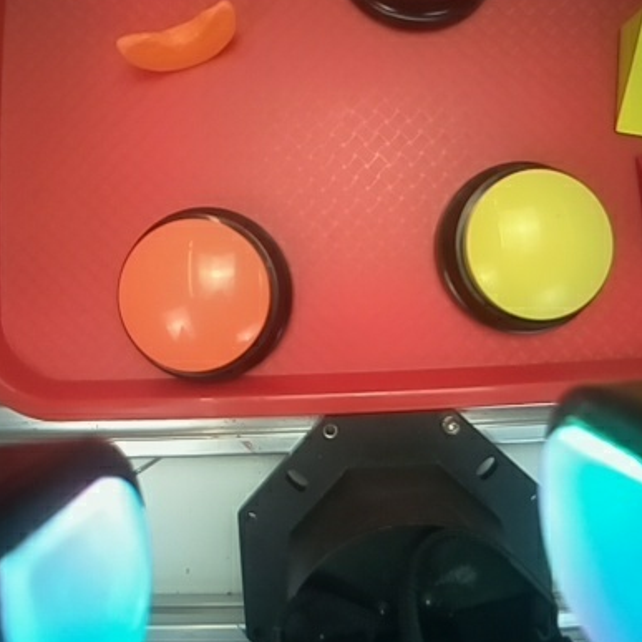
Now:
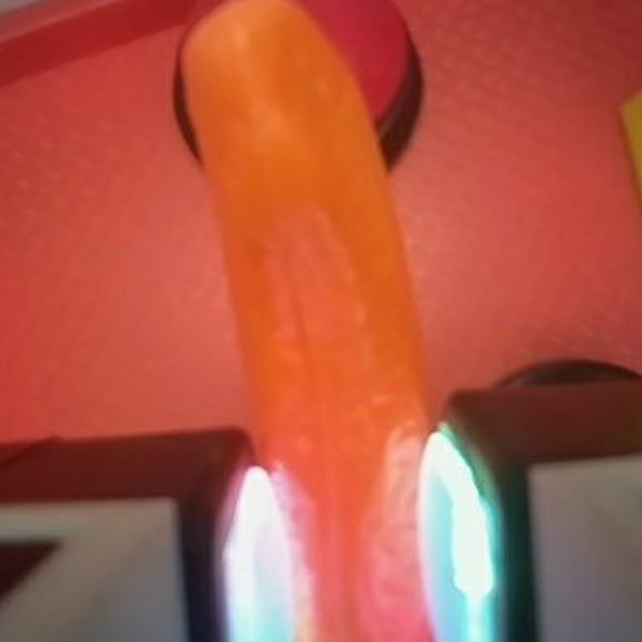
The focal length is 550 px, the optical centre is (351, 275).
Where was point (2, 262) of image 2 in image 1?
[196, 8]
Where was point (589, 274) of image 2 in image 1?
[568, 124]
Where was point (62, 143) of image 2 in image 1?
out of view
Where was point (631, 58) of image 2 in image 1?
[639, 0]
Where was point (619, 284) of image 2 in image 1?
[586, 137]
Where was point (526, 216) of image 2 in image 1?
[538, 76]
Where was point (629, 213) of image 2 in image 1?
[606, 95]
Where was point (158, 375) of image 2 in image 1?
[277, 104]
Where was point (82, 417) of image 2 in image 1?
[222, 116]
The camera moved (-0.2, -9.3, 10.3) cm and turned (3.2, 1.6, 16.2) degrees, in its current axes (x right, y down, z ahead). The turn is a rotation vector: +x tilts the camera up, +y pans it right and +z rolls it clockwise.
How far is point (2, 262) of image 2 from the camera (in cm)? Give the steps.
Same point in image 1: (196, 8)
Lens distortion: too large to triangulate
Depth ≈ 18.9 cm
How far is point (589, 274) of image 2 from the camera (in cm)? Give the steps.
Same point in image 1: (568, 124)
Lens distortion: small
With the camera's turn undone = (568, 124) rotated by (-3.2, -1.6, -16.2) degrees = (502, 107)
Parallax in y = 107 − 274 = -167 px
Pixels from centre = 107 − 275 = -168 px
Depth = (focal length × move down − pixels from centre × move ahead) / parallax = (550 × (-9.3) − (-168) × 10.3) / (-167) = (-5115 − (-1730.4)) / (-167) = -3384.6 / (-167) = 20.3 cm
